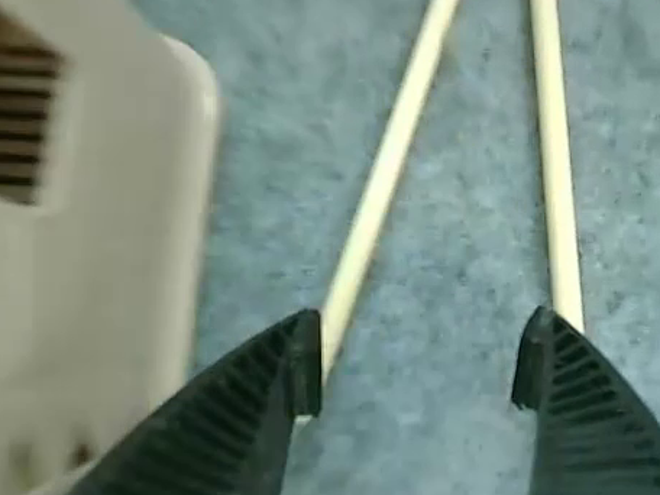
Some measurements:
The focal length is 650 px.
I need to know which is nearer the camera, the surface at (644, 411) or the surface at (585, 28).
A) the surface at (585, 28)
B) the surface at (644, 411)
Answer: B)
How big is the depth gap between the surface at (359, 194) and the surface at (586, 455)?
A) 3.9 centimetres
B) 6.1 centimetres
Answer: B)
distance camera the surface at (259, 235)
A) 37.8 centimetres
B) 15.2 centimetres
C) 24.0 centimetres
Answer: B)
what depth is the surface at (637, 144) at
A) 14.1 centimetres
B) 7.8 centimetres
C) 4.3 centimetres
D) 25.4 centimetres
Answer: A)
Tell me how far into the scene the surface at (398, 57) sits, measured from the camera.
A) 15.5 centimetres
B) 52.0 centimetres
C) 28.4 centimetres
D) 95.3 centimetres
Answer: A)
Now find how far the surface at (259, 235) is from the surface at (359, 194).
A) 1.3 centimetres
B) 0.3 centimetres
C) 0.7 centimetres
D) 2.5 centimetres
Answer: D)
